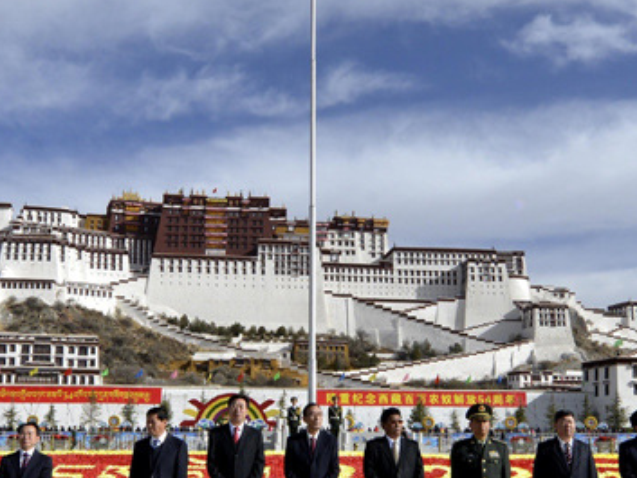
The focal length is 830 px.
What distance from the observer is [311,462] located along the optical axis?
27.7ft

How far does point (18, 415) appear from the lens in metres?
53.5

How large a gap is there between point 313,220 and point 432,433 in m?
21.2

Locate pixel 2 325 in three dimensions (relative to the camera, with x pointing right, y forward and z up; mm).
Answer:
(-29844, 78356, -8397)

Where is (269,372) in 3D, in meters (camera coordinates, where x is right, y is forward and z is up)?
(-4.03, 68.55, -11.25)

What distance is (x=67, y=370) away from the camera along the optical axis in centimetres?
6854

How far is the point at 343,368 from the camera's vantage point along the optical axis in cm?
7845

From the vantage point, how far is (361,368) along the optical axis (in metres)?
78.0

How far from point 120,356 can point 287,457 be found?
70157 millimetres

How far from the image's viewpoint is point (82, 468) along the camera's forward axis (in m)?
16.8

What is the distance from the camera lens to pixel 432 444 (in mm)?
30061

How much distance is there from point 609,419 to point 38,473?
205ft

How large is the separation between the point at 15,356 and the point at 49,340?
3036 millimetres

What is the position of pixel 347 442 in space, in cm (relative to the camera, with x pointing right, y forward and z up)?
(81, 2313, -579)

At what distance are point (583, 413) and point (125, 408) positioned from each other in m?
37.4

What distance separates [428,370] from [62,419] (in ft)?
111

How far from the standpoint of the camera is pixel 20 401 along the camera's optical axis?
53.2 metres

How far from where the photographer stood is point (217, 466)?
8578 mm
